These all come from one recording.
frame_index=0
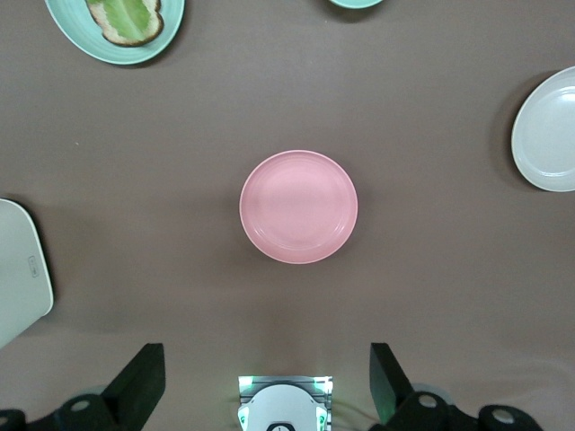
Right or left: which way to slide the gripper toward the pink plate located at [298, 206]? Right, judging by the image.
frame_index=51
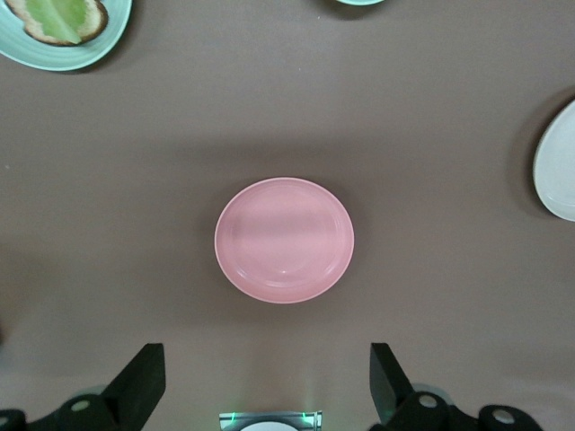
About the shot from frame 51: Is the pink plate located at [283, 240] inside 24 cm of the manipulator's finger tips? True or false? False
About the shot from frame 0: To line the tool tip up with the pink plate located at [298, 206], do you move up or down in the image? The gripper should go up.
